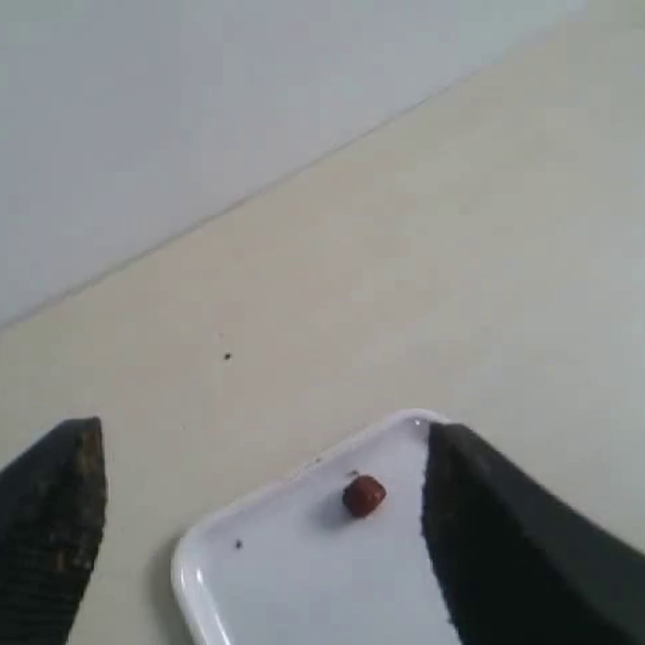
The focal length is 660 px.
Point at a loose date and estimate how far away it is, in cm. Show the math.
Pixel: (363, 496)
Edges: (348, 510), (378, 481)
Size in pixels = √((378 - 348)² + (510 - 481)²) = 42 px
Real size ≈ 2.4 cm
Depth = focal length × real size / size in pixels = 660 × 2.4 / 42 = 37.7 cm
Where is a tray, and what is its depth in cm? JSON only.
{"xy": [293, 591], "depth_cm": 37.0}
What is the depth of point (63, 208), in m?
0.427
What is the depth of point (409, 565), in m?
0.376
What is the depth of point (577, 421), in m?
0.415
